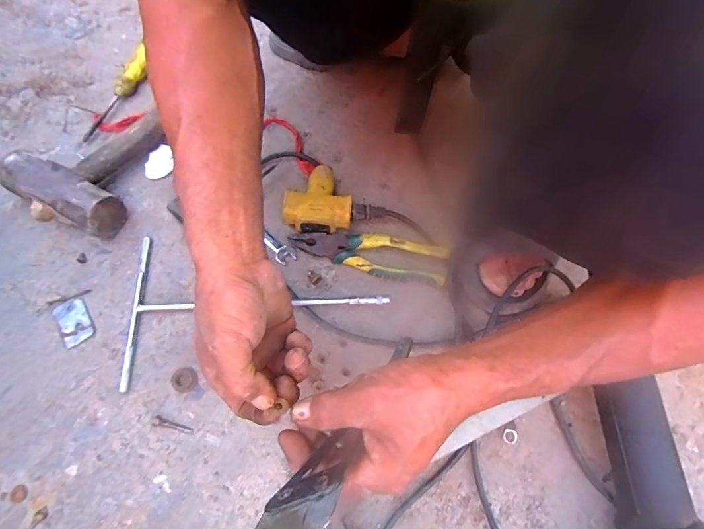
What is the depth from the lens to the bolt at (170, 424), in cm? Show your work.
Edges: (152, 419), (193, 429)
Real size across the view ≈ 4.3 cm
Size in the image = √((193 − 152)² + (429 − 419)²) = 42 px
Focal length ≈ 390 px
Depth = focal length × real size ÷ size in the image = 390 × 4.3 ÷ 42 = 39.9 cm
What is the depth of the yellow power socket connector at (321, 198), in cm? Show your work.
Edges: (282, 199), (352, 199)
Real size across the view ≈ 8.8 cm
Size in the image = 352 − 282 = 70 px
Depth = focal length × real size ÷ size in the image = 390 × 8.8 ÷ 70 = 49.0 cm
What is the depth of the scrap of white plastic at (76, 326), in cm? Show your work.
Edges: (63, 301), (81, 343)
Real size across the view ≈ 5.1 cm
Size in the image = √((81 − 63)² + (343 − 301)²) = 46 px
Depth = focal length × real size ÷ size in the image = 390 × 5.1 ÷ 46 = 43.2 cm
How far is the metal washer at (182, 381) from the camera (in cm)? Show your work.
Edges: (170, 380), (198, 380)
Real size across the view ≈ 3.0 cm
Size in the image = 198 − 170 = 28 px
Depth = focal length × real size ÷ size in the image = 390 × 3.0 ÷ 28 = 41.8 cm
